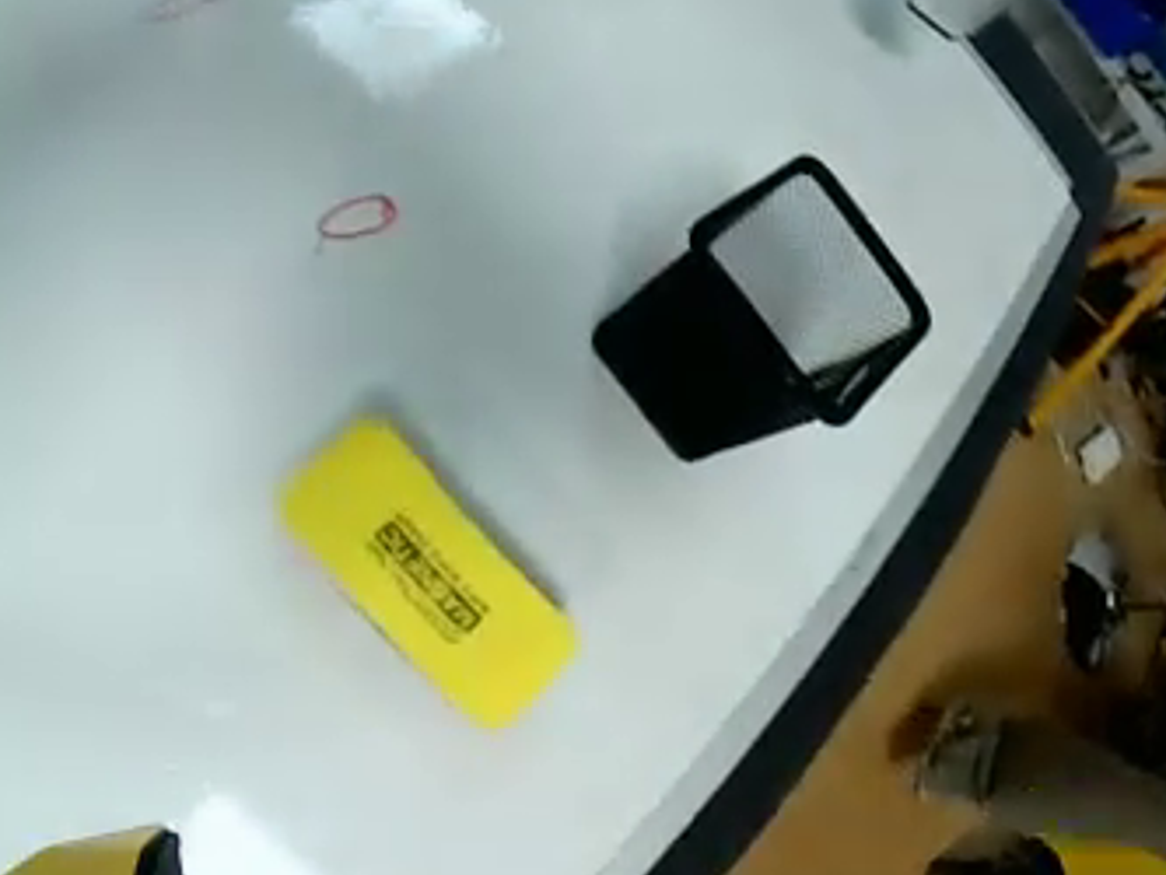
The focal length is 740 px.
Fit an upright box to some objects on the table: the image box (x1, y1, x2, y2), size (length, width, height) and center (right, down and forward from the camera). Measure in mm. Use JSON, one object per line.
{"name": "black mesh pen holder", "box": [592, 158, 928, 462], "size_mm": [84, 81, 98], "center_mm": [64, -45, 281]}

